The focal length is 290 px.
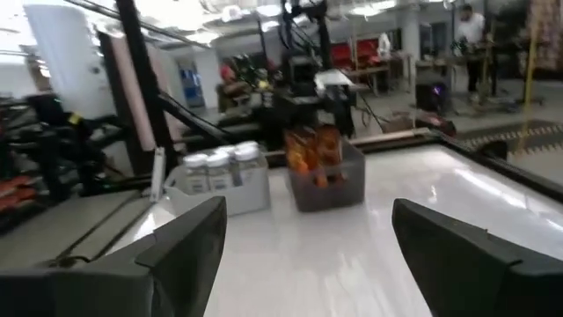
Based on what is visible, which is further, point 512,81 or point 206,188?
point 512,81

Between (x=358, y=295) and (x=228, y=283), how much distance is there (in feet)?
0.52

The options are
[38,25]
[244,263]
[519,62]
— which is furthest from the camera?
[519,62]

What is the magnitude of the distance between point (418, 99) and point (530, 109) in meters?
1.42

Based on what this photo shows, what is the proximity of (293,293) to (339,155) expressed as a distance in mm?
279

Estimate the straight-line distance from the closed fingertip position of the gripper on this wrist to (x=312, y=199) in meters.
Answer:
0.40

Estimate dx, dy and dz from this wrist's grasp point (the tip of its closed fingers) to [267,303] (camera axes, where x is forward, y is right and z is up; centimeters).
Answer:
(20.8, -3.0, -14.2)

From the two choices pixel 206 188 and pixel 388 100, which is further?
pixel 388 100

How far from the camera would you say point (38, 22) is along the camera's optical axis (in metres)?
2.13

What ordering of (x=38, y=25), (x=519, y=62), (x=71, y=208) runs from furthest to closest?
1. (x=519, y=62)
2. (x=38, y=25)
3. (x=71, y=208)

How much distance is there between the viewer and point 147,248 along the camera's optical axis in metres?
0.07

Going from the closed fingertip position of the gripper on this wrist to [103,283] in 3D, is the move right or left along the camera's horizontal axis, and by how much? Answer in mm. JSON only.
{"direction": "left", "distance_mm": 39}

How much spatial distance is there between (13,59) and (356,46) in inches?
143.26

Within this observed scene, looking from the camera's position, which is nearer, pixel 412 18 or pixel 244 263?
pixel 244 263

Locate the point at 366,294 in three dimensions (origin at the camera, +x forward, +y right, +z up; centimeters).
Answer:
(30.9, 8.8, -14.7)

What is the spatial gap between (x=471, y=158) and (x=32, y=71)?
11.521 ft

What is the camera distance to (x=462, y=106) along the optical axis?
3.96m

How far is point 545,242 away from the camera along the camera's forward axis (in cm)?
34.3

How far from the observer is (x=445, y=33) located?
12.418ft

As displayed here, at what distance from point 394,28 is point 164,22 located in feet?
9.55

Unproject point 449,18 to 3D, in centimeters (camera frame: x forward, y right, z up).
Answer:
(372.5, 215.9, 185.7)

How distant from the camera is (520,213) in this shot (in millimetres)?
408

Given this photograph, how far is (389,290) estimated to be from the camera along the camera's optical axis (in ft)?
1.01

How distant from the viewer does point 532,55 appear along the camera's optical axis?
338.9 cm

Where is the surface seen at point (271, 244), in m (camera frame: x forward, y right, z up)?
(0.428, -0.021, -0.127)

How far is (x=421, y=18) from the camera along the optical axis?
3.75 meters

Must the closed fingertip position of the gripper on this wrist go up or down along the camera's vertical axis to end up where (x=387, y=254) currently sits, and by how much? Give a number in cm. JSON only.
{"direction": "down", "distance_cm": 10.4}
